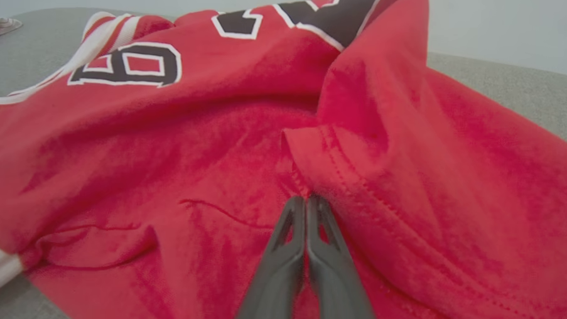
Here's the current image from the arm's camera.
Point (355, 113) is how far from the camera? Round it. Don't use digits. -> twelve centimetres
For this image, determine the depth of point (442, 94). Round it. Don't use digits. -> fourteen centimetres
Compute the norm of the vector from point (260, 156) to point (442, 94). Round it. Don't use digits. -> nine centimetres
Under 20 centimetres from the camera, point (138, 157)? -> yes
